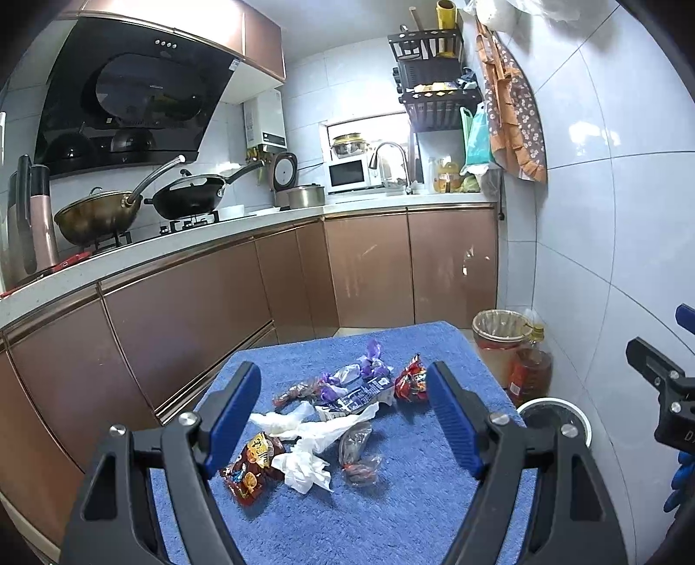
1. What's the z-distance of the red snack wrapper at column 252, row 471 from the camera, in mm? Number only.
265
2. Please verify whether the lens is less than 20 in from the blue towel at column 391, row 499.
Yes
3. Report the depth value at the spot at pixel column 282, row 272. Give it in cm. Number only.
104.8
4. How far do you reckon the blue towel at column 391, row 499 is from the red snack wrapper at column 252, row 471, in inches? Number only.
6.9
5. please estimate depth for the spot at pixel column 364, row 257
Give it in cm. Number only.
140.3
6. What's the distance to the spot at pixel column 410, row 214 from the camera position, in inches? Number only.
49.2
